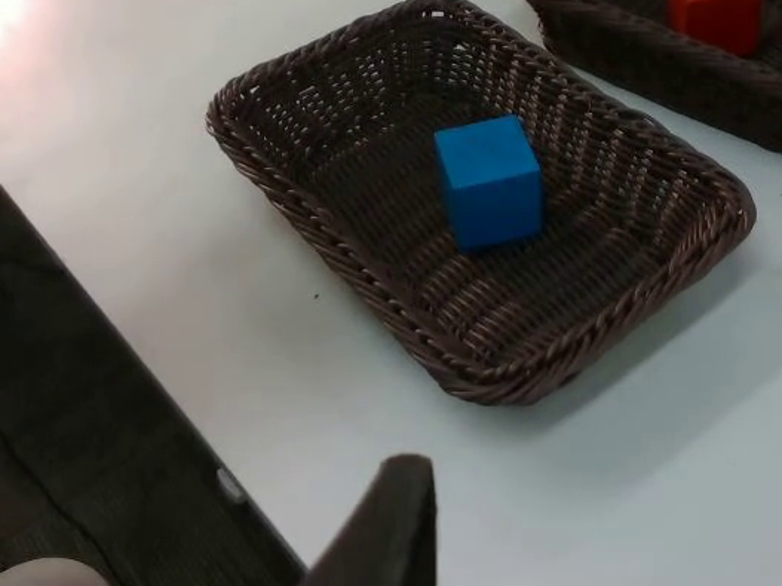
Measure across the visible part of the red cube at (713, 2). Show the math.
True size ~ 5.9 cm
Edge pixels: (668, 2), (760, 2)
Size in the image = 760 - 668 = 92 px
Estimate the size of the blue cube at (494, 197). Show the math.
True size ~ 6.9 cm
Edge pixels: (477, 122), (505, 240)
Size in the image = sqrt((505 - 477)**2 + (240 - 122)**2) = 121 px
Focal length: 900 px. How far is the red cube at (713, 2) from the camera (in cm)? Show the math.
Distance from the camera = focal length * true size / size in the image = 900 * 5.9 / 92 = 57.7 cm
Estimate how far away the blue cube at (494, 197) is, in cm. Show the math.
Distance from the camera = focal length * true size / size in the image = 900 * 6.9 / 121 = 51.3 cm
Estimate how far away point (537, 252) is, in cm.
51.2
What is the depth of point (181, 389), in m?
0.482
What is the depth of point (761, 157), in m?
0.570
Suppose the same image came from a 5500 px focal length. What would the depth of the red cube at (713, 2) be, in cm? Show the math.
Distance from the camera = focal length * true size / size in the image = 5500 * 5.9 / 92 = 352.7 cm
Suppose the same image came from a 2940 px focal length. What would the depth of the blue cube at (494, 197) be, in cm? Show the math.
Distance from the camera = focal length * true size / size in the image = 2940 * 6.9 / 121 = 167.7 cm
